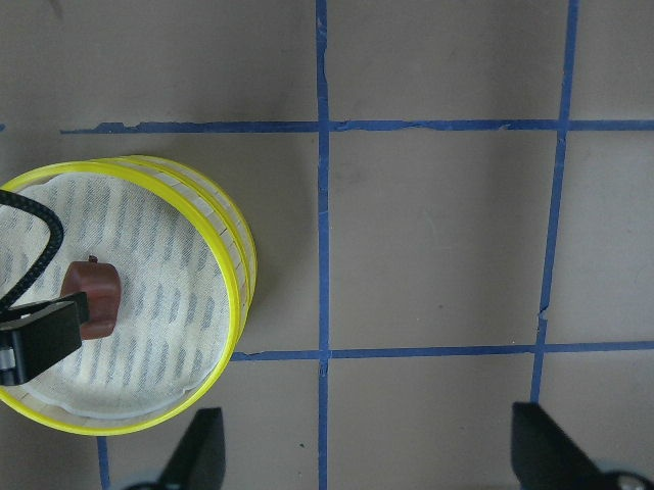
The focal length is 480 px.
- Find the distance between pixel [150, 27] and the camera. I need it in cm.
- Estimated at 43.1 centimeters.
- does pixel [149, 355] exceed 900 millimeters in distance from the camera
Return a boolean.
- False
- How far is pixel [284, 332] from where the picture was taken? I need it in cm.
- Approximately 50.0 centimeters.
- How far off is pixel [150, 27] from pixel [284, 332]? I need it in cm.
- About 32.0 centimeters, straight-line.
